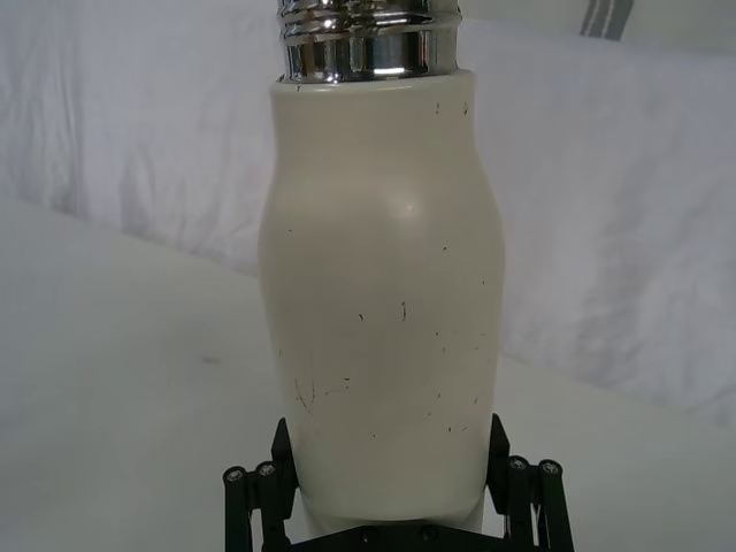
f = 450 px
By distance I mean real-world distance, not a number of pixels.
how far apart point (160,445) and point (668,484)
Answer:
15.3 inches
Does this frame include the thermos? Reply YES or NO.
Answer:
YES
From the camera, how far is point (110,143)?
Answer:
24.1 inches
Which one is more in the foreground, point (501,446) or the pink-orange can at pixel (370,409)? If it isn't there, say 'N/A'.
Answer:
N/A
